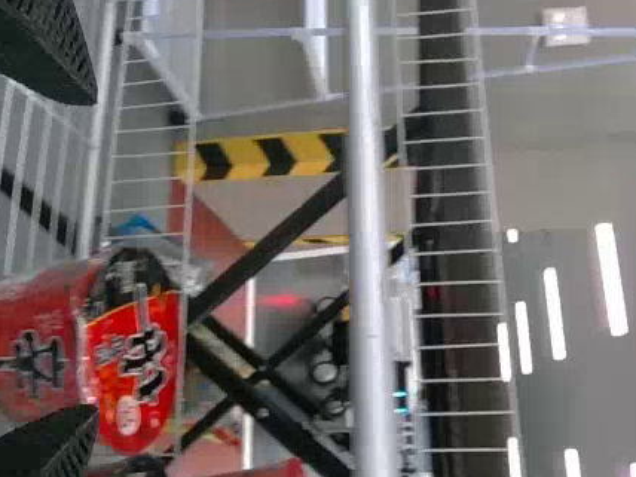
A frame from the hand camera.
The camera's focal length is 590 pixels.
Prompt: Give an estimate of the distance between the surface at [510, 118] and the surface at [144, 287]. Answer in inches. Tell me briefly.
Response: Roughly 55.8 in in a straight line.

Prompt: Give an estimate of the distance between the surface at [130, 280] and the surface at [48, 311]. Answer in inches. Tell me briefly.
Response: Roughly 2.3 in in a straight line.

Prompt: Give an estimate of the distance between the surface at [550, 110] and the surface at [161, 339]. Answer in inches. Tell me briefly.
Response: Roughly 57.3 in in a straight line.

Prompt: From the camera, how far is the surface at [161, 339]? Answer in inches. Tell me briefly.
Response: Roughly 16.6 in.

Prompt: How far from the camera would you say the surface at [130, 280] is? Answer in inches. Tell me briefly.
Response: About 15.3 in.

Prompt: Give me the range from the camera to the surface at [48, 311]. Answer in inches. Tell me briefly.
Response: Roughly 13.5 in from the viewpoint.

Prompt: Give me the range from the camera to the surface at [550, 110]. Answer in inches. Answer in a sentence.
Response: It's 62.8 in away.

